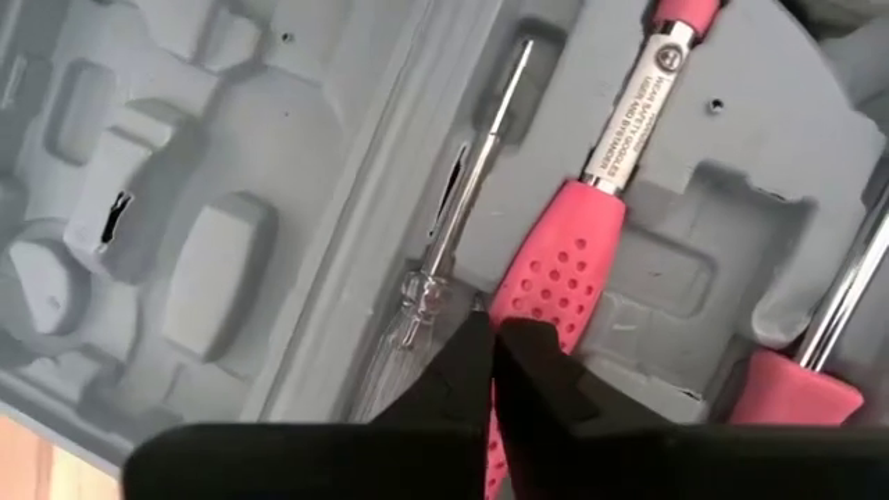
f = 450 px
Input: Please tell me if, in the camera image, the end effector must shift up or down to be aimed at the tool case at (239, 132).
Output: up
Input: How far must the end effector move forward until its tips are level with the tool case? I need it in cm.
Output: 2.0
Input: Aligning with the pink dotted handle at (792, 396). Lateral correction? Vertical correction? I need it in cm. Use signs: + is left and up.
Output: -6.0, -0.3
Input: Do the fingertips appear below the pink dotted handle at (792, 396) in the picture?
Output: no
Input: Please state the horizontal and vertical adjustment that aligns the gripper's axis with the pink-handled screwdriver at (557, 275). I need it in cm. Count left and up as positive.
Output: -1.3, 1.7
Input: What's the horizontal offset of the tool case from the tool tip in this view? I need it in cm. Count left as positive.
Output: 6.3
